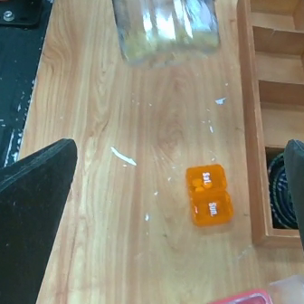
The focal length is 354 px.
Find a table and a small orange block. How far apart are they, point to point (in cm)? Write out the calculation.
Table: at (152, 250), depth ≈ 33.7 cm
Small orange block: at (210, 194), depth ≈ 35.1 cm
Gap across the image ≈ 7.6 cm
Depth gap = 35.1 - 33.7 = 1.4 cm
Distance = √(gap across the image² + depth gap²) = √(7.6² + 1.4²) = 7.7 cm
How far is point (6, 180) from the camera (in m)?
0.099
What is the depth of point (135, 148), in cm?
39.2
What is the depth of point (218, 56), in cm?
47.8
